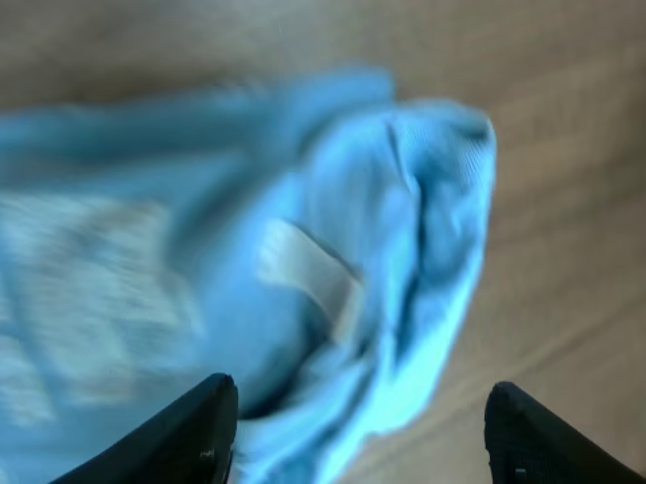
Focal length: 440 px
distance from camera to point [253, 355]: 24 centimeters
direct distance point [179, 281]–point [637, 315]: 30 centimeters
range to point [357, 358]: 24 centimeters
